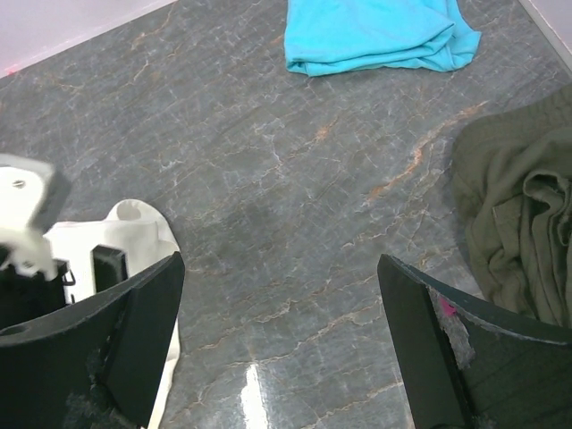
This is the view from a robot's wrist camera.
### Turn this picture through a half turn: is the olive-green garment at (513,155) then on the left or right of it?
Left.

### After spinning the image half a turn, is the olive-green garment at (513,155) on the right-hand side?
No.

